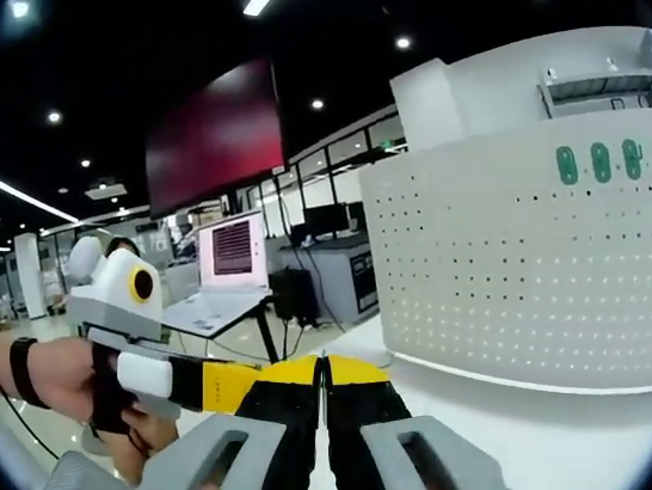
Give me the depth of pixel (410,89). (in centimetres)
234.1cm
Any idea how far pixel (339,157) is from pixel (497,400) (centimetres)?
461.9cm
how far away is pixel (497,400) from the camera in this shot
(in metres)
0.254m
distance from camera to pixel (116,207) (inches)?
174.0in
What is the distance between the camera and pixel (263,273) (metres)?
0.698m
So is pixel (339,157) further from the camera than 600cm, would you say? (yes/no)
No
